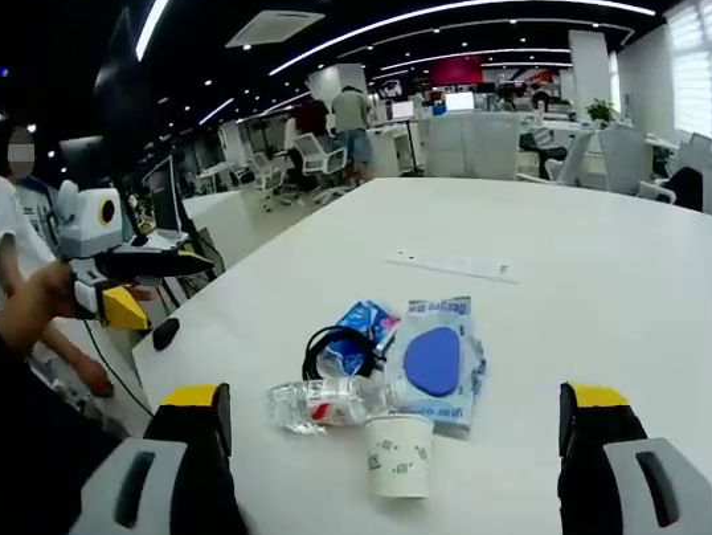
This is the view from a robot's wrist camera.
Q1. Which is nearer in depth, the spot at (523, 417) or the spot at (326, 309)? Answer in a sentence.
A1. The spot at (523, 417) sits closer.

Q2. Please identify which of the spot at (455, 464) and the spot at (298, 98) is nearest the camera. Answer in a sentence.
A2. The spot at (455, 464) is the nearer one.

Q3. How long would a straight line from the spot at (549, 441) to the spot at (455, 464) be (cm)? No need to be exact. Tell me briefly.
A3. 12cm

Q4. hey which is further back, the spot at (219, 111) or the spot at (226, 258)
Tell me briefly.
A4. The spot at (219, 111).

